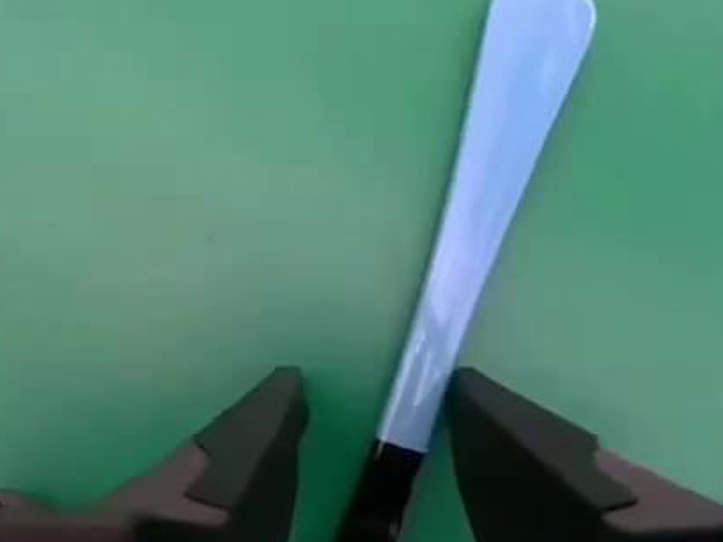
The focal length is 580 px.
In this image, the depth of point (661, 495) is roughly 6.3 cm.
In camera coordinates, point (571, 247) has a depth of 11.2 cm.
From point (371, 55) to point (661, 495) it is 8.7 cm.
